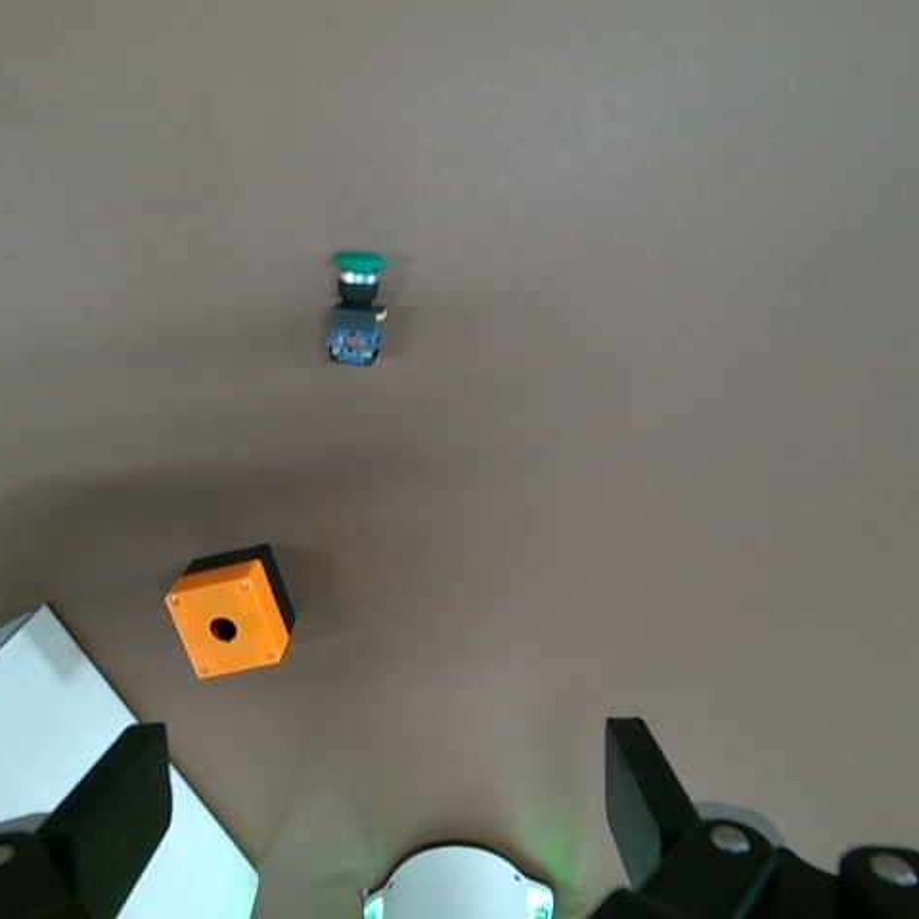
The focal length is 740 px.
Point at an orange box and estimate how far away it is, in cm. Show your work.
Position in the image: (230, 607)
Opposite edges: (211, 556), (252, 668)
Size in the image = sqrt((252 - 211)**2 + (668 - 556)**2) = 119 px
Actual size ~ 9.9 cm
Depth = focal length * actual size / size in the image = 740 * 9.9 / 119 = 61.6 cm
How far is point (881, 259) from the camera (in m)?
0.536
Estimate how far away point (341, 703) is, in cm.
67.5
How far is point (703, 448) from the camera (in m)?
0.587
